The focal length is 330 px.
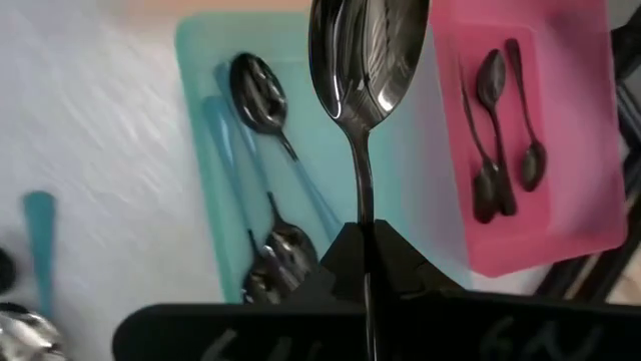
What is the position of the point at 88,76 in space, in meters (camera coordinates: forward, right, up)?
(0.237, -0.174, 0.078)

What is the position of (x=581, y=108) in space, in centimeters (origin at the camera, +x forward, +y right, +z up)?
(34.2, 27.3, 7.9)

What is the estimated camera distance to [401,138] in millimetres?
306

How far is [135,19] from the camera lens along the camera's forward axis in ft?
0.81

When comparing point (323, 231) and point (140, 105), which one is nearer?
point (140, 105)

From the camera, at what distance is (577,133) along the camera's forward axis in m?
0.35

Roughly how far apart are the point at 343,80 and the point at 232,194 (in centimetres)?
19.1

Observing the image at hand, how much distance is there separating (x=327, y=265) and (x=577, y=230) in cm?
40.7

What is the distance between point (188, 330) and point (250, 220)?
9.56 inches

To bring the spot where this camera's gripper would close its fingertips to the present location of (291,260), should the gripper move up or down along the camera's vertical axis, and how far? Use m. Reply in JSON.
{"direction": "down", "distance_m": 0.045}

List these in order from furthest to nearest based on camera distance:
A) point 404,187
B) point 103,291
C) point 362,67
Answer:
1. point 404,187
2. point 103,291
3. point 362,67

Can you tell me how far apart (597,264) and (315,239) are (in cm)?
37.3

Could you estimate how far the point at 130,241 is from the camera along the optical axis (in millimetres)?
244

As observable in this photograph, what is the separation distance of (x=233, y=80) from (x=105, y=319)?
0.674 ft

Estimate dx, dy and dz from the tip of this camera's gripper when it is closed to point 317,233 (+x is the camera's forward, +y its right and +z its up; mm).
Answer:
(183, -16, -26)

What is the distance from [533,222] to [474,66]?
185 millimetres

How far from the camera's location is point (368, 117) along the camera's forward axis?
10.4 cm

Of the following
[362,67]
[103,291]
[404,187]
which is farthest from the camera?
[404,187]

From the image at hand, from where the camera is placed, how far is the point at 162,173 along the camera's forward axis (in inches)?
9.95

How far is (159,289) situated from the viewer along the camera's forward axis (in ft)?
0.82

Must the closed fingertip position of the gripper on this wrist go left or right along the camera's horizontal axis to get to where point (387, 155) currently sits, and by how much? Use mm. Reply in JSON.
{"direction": "right", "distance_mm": 48}

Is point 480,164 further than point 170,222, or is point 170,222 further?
point 480,164

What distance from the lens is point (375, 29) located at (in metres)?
0.10

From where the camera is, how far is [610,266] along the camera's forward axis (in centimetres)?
41.3

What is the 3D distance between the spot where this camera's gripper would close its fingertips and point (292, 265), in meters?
0.17

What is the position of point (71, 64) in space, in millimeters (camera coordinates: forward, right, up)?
(233, -183, 86)

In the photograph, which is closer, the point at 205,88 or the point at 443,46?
the point at 205,88
